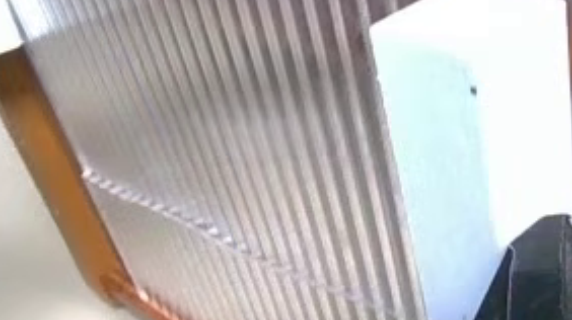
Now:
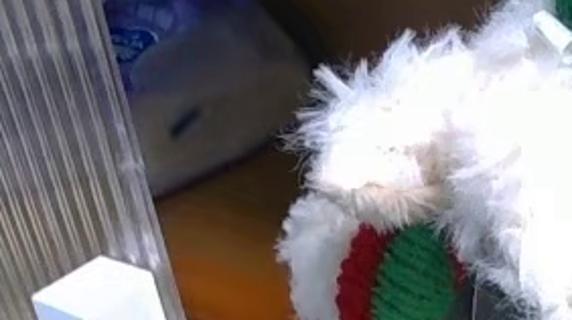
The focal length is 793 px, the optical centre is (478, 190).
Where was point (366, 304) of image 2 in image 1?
moved
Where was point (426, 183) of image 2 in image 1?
out of view
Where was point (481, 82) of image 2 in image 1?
out of view
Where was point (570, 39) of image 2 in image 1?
out of view
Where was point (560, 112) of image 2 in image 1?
out of view
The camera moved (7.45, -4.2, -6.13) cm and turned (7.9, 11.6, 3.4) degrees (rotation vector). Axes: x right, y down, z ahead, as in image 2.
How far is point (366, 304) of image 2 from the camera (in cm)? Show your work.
Same point in image 1: it moved, so can't triangulate
Estimated depth ≈ 13.1 cm
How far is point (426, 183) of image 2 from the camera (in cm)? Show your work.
Same point in image 1: out of view, so can't triangulate
Estimated depth ≈ 11.2 cm
